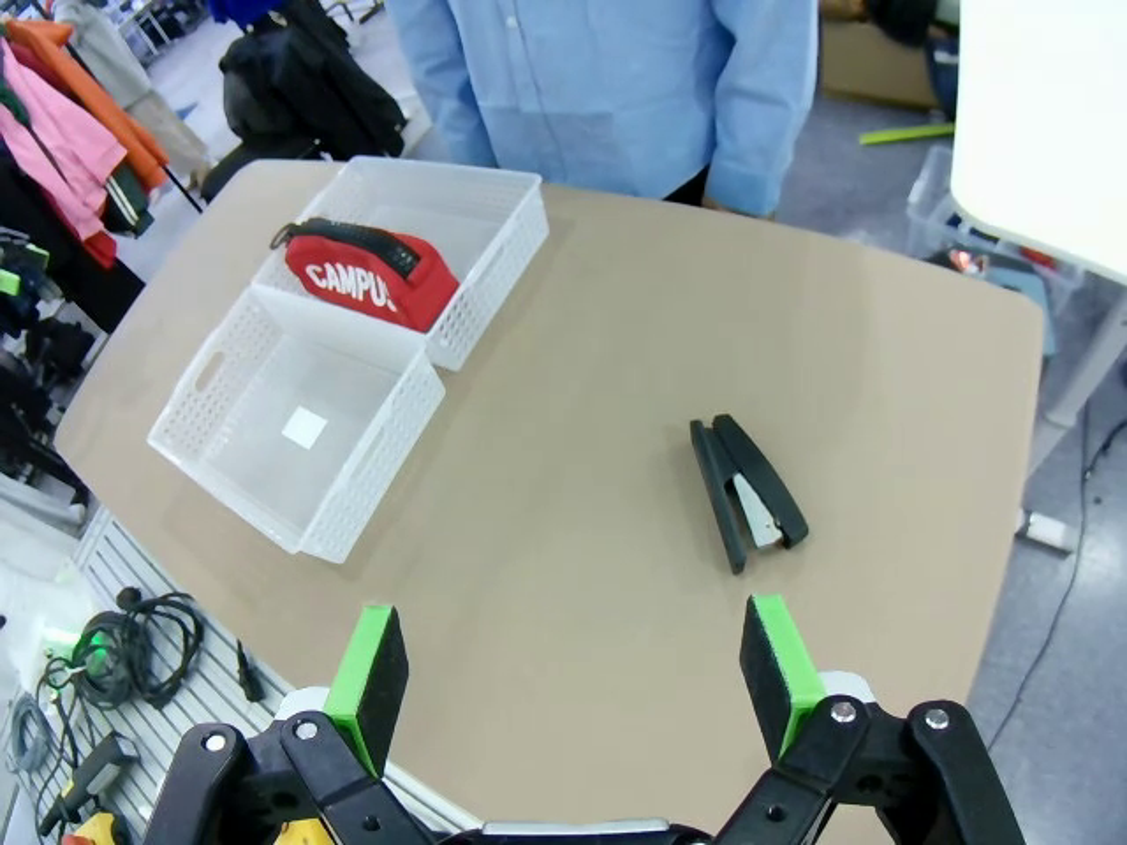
Q: Is the stapler thinner than 1 inch across? (Y/N)
A: N
Q: If you use the white label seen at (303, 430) as a reference, is the stapler on the left or the right in the photo?
A: right
